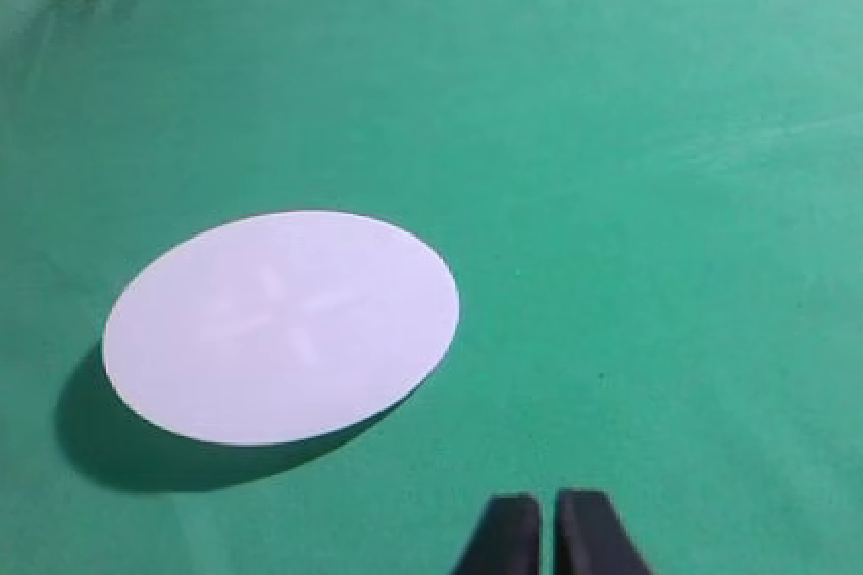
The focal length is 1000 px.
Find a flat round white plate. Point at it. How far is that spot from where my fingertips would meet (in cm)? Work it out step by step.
Where the fingertips would meet: pixel (551, 571), depth ≈ 12.0 cm
Flat round white plate: pixel (282, 327), depth ≈ 34.3 cm
Forward = object depth − fingertip depth = 34.3 − 12.0 = 22.3 cm
Right of the fingertips ≈ -8.8 cm
Down from the fingertips ≈ -2.5 cm
Straight-line distance = √(forward² + right² + down²) = √(22.3² + (-8.8)² + (-2.5)²) = 24.1 cm
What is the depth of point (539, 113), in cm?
44.2
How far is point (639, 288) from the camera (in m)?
0.343
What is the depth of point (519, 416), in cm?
30.7
